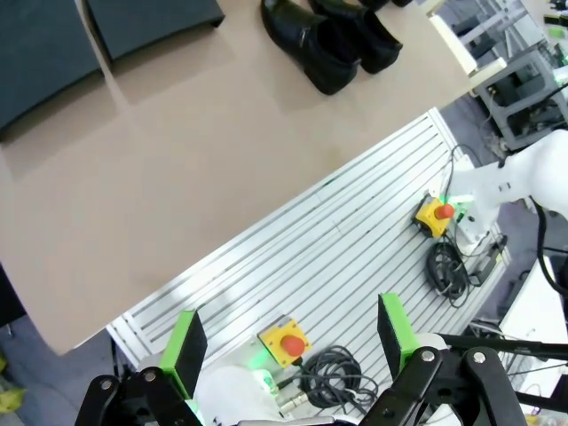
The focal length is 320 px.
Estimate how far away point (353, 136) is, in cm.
61.6
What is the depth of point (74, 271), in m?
0.416
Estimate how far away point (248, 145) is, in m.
0.539
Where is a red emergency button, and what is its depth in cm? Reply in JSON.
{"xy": [295, 346], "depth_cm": 55.7}
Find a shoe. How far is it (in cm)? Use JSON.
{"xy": [311, 37], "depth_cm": 52.6}
